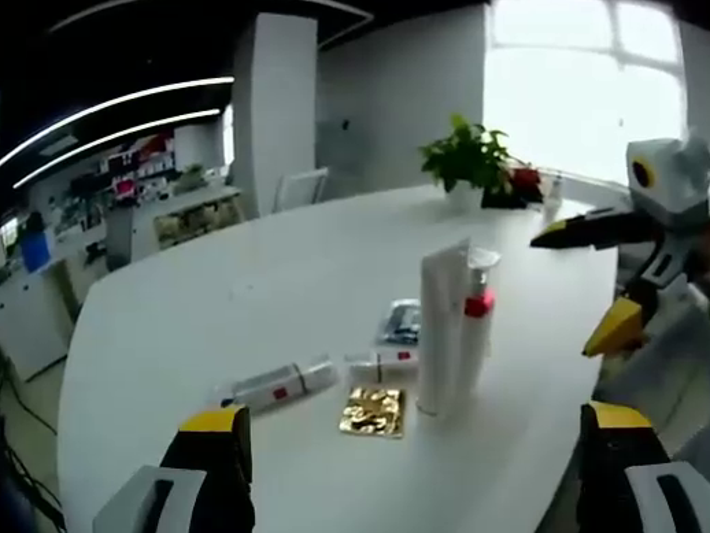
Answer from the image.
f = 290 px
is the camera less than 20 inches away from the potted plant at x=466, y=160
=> no
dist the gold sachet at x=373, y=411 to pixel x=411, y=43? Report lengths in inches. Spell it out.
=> one hundred eighteen inches
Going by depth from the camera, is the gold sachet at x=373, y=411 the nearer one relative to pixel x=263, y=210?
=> yes
